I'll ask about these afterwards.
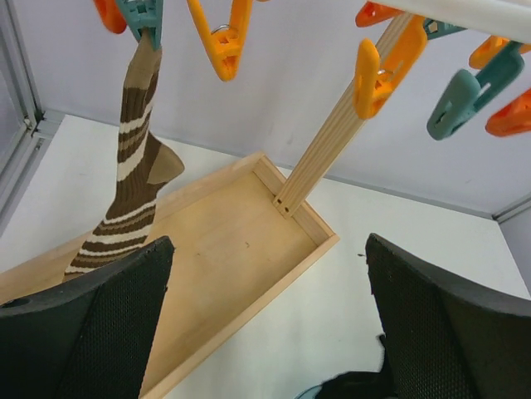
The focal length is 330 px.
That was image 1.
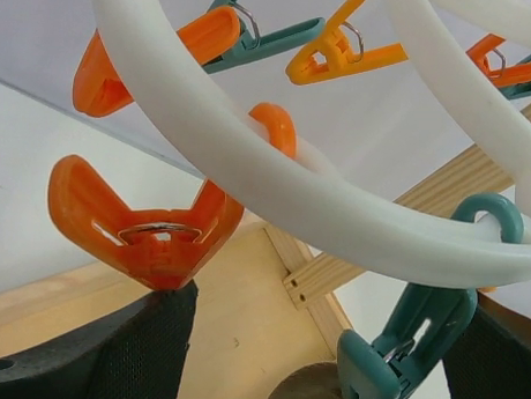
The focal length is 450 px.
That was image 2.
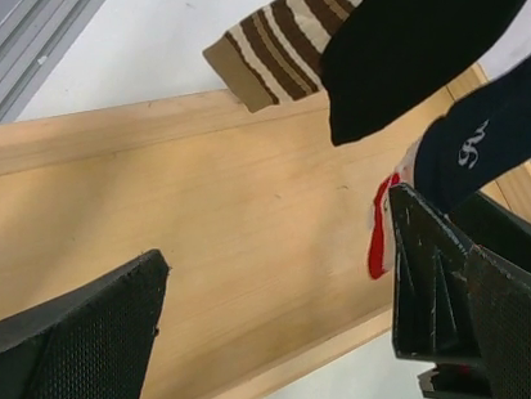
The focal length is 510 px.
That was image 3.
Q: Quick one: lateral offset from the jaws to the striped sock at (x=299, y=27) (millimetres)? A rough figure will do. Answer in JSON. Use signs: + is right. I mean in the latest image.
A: {"right_mm": -10}
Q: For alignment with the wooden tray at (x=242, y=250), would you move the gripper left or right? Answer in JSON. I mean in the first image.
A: {"value": "left"}
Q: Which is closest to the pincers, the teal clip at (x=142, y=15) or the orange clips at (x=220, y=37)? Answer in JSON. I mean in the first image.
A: {"value": "orange clips"}
